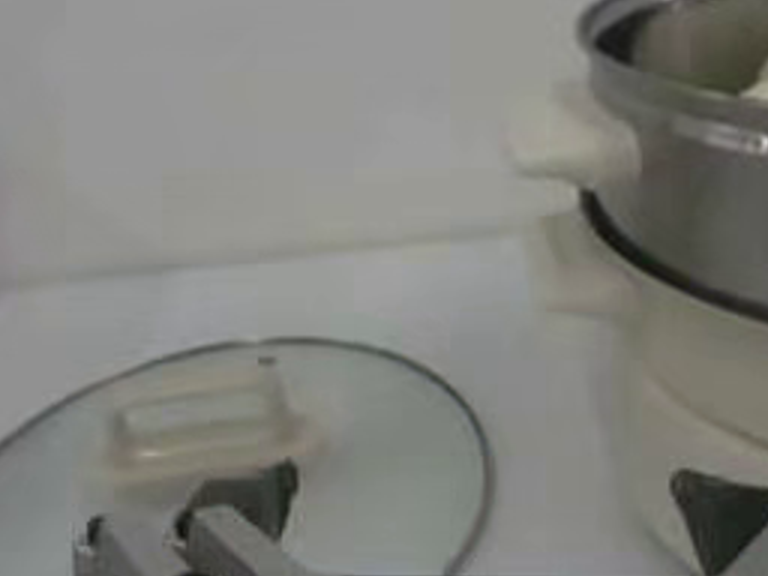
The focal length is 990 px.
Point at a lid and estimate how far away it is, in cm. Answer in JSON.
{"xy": [220, 409], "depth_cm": 49.9}
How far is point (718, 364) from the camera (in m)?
0.345
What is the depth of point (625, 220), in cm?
36.8
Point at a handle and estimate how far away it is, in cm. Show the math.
Position in the image: (574, 145)
Opposite edges: (511, 135), (634, 135)
Apparent span = 634 - 511 = 123 px
Physical span ~ 4.6 cm
Distance from the camera = focal length * physical span / apparent span = 990 * 4.6 / 123 = 37.0 cm
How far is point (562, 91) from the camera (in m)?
0.392
